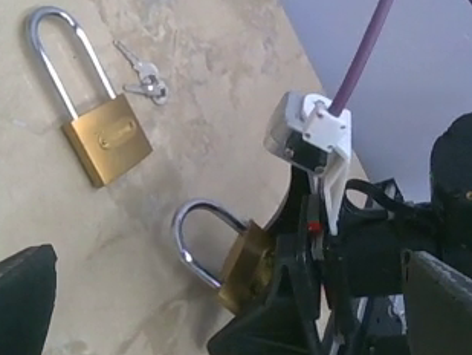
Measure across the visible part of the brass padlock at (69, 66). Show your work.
Physical span ≈ 11.4 cm
Edge pixels: (38, 8), (125, 171)
Span in the image = sqrt((125 - 38)^2 + (171 - 8)^2) = 185 px
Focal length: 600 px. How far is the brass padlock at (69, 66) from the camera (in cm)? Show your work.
Distance from the camera = focal length * physical span / span in the image = 600 * 11.4 / 185 = 37.0 cm
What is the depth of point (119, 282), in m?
0.37
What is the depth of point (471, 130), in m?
0.32
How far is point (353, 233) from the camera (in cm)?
36.4
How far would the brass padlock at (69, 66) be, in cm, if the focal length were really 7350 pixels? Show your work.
Distance from the camera = focal length * physical span / span in the image = 7350 * 11.4 / 185 = 452.9 cm
